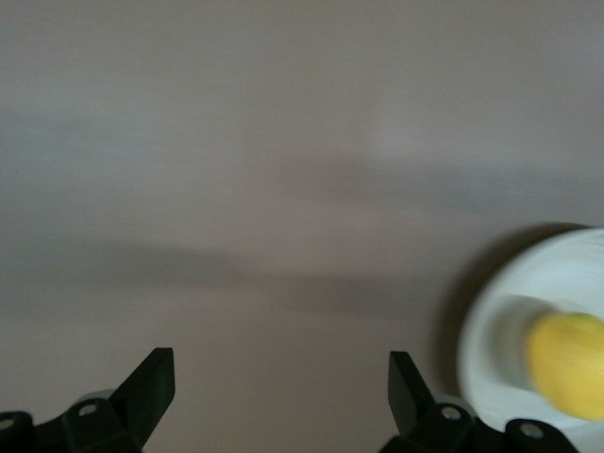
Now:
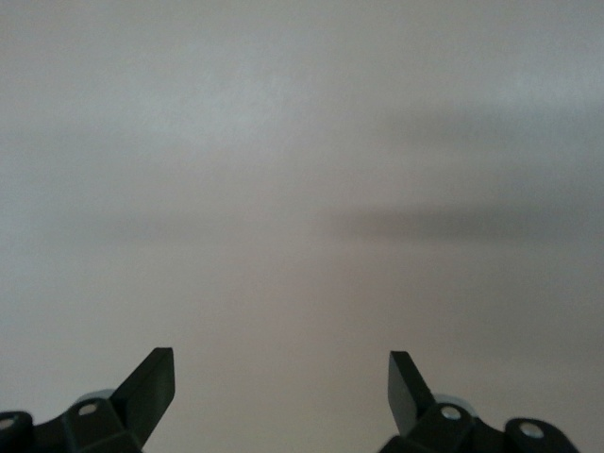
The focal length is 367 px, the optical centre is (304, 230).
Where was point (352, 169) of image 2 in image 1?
[33, 267]
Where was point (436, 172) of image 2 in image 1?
[154, 282]
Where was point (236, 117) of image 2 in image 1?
out of view
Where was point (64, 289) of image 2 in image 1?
out of view
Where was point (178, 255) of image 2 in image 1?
out of view
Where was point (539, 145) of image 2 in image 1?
[289, 262]
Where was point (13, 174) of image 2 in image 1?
out of view
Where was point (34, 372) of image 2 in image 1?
out of view
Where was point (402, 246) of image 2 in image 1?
[110, 380]
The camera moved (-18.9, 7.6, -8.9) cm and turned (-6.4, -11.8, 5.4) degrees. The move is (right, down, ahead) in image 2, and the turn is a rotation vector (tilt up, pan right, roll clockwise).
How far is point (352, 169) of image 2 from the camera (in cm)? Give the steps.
In image 1: (33, 267)
Lens distortion: small
With the camera's turn undone = (33, 267) rotated by (6.4, 11.8, -5.4) degrees = (139, 243)
Shift in x = 139 - 352 = -213 px
Pixels from centre = 139 - 304 = -165 px
Depth = (focal length · move right - pixels from centre · move ahead) / shift = (367 · (-18.9) - (-165) · (-8.9)) / (-213) = (-6936.3 - 1468.5) / (-213) = -8404.8 / (-213) = 39.5 cm
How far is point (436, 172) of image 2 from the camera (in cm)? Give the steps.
In image 1: (154, 282)
Lens distortion: small
With the camera's turn undone = (154, 282) rotated by (6.4, 11.8, -5.4) degrees = (241, 248)
Shift in x = 241 - 436 = -195 px
Pixels from centre = 241 - 304 = -63 px
Depth = (focal length · move right - pixels from centre · move ahead) / shift = (367 · (-18.9) - (-63) · (-8.9)) / (-195) = (-6936.3 - 560.7) / (-195) = -7497 / (-195) = 38.4 cm
